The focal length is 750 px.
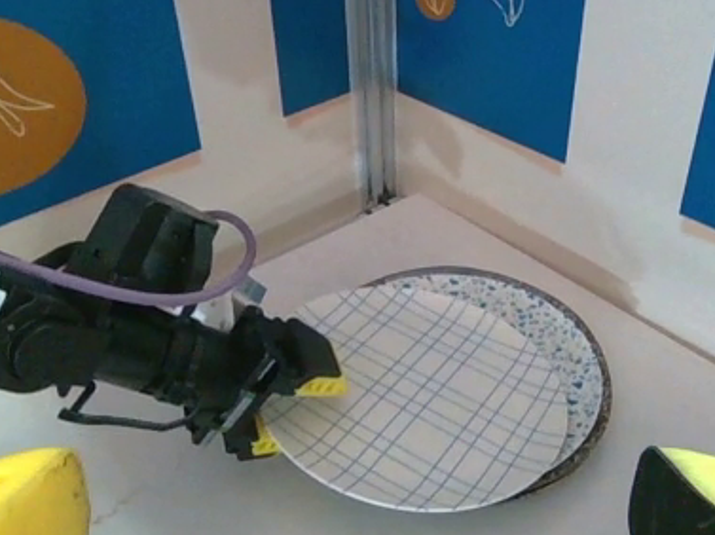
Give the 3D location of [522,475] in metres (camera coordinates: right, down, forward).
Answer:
(0.121, 0.152, 0.558)

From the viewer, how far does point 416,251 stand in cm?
84.1

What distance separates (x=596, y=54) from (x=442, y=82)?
0.687ft

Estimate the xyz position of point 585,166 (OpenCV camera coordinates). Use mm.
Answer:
(221, -99, 721)

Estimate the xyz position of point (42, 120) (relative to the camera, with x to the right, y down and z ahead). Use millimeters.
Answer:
(-289, -135, 671)

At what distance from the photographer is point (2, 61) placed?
24.60 inches

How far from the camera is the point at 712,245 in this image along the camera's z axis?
0.649 metres

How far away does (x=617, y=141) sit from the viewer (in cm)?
67.9

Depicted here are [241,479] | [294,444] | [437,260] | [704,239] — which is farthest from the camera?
[437,260]

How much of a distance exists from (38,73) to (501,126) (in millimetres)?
458

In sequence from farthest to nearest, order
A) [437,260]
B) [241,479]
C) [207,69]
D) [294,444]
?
1. [437,260]
2. [207,69]
3. [241,479]
4. [294,444]

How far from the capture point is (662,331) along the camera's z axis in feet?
2.398

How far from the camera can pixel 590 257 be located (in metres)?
0.764

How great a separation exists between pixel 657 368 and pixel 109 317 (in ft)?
1.604

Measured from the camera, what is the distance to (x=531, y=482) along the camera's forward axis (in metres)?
0.551

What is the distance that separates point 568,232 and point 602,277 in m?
0.058

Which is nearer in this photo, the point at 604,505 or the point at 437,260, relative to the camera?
the point at 604,505

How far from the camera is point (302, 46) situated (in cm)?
82.1

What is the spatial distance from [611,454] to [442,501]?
0.534 feet

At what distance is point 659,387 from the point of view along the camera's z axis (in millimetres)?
665

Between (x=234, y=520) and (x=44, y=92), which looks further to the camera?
(x=44, y=92)

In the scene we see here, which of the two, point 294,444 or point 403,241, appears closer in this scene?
point 294,444

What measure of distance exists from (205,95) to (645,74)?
430 mm
